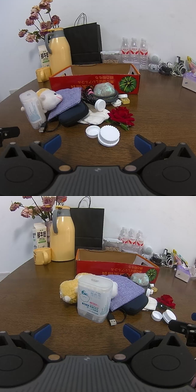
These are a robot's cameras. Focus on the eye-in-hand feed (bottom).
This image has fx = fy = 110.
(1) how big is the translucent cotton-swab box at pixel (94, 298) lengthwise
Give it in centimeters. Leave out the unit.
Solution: 9.3
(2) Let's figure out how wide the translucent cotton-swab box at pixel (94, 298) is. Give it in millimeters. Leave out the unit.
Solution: 65
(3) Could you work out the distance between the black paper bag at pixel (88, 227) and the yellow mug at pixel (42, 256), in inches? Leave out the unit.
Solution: 13.3
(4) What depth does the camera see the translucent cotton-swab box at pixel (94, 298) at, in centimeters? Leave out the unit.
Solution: 20.3
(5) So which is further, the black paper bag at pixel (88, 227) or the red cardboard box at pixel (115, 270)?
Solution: black paper bag
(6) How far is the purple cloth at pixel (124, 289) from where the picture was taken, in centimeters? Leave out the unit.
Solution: 27.4
